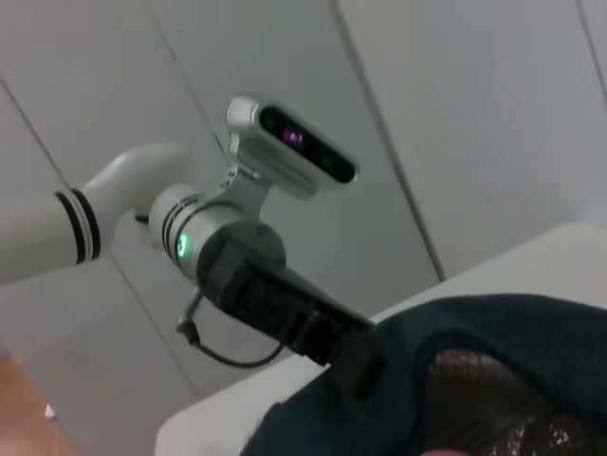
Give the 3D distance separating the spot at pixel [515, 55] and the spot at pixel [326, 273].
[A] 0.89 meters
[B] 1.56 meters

[A]

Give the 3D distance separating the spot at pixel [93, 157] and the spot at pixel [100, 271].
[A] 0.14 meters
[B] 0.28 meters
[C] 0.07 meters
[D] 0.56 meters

[B]

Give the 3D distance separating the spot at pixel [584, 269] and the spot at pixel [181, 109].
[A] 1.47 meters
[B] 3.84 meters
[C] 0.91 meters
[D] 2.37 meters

[C]

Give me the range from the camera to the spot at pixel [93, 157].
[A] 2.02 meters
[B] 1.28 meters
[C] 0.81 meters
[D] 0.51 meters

[B]

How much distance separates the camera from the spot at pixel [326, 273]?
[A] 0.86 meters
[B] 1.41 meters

[B]

